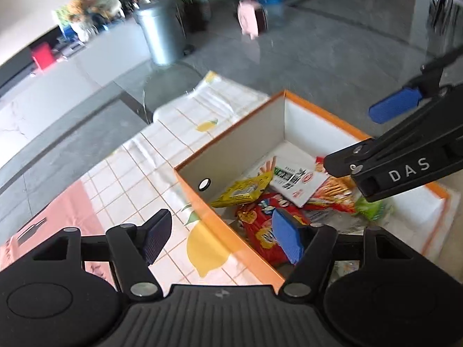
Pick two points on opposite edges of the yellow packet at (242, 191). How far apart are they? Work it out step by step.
Actual size: about 8.1 cm
Edge pixels: (214, 200), (268, 184)
Size in the image = sqrt((268 - 214)^2 + (200 - 184)^2) = 56 px
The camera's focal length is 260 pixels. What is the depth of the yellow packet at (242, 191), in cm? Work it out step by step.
Distance = focal length * actual size / size in the image = 260 * 8.1 / 56 = 37.6 cm
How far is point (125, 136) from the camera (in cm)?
118.9
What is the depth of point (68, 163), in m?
1.14
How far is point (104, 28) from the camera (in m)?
1.46
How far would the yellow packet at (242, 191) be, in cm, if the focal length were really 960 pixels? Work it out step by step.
Distance = focal length * actual size / size in the image = 960 * 8.1 / 56 = 138.9 cm
